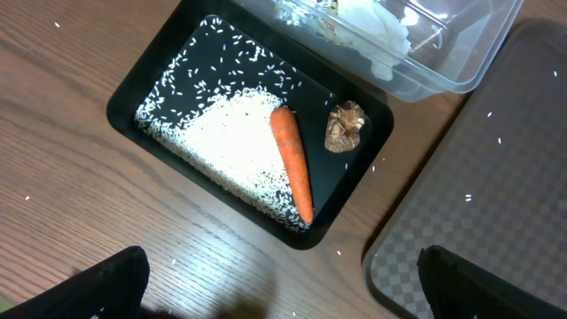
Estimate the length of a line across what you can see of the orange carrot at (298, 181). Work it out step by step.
Real span ≈ 14.0 cm
Edges: (279, 107), (309, 225)
Span in pixels = sqrt((309 - 279)^2 + (225 - 107)^2) = 122 px
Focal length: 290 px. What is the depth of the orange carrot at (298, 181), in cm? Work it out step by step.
Depth = focal length * real span / span in pixels = 290 * 14.0 / 122 = 33.3 cm
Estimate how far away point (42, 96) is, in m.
0.347
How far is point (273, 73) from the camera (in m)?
0.354
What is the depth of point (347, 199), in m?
0.319
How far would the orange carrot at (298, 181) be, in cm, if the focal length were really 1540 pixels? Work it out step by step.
Depth = focal length * real span / span in pixels = 1540 * 14.0 / 122 = 176.7 cm
